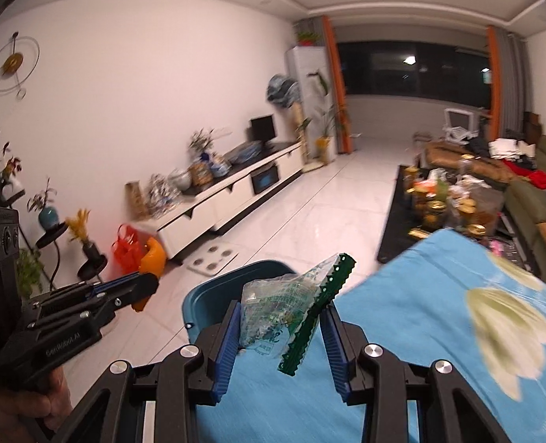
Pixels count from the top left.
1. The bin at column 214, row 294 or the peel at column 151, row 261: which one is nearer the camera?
the peel
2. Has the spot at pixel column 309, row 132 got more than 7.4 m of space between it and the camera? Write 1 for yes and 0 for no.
0
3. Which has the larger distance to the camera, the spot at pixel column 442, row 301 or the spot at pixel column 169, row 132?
the spot at pixel column 169, row 132
